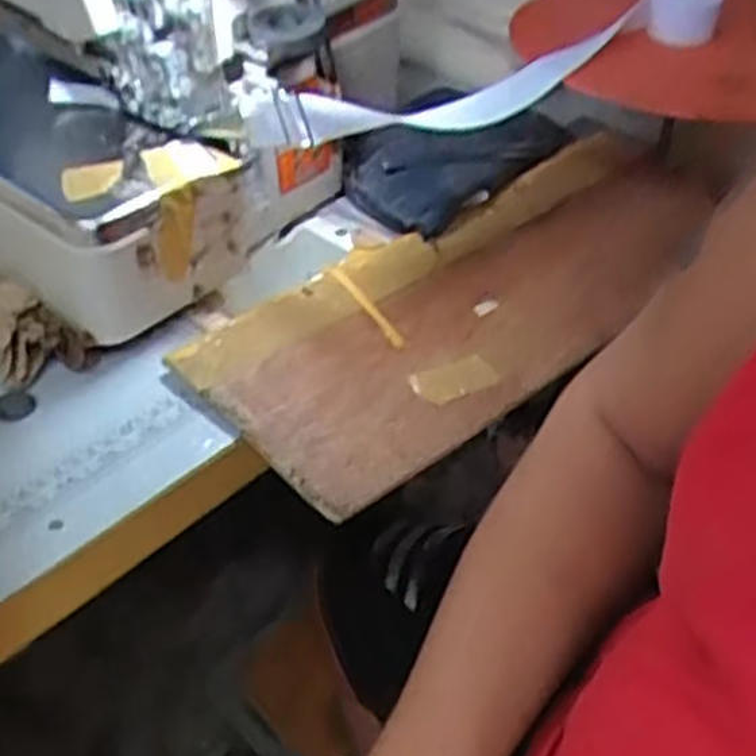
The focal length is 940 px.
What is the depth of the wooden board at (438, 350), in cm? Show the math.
Edge pixels: (251, 445), (693, 180)
True size ≈ 32.9 cm
Apparent size = √((693 − 251)² + (445 − 180)²) = 515 px
Distance from the camera = focal length × true size / apparent size = 940 × 32.9 / 515 = 60.1 cm
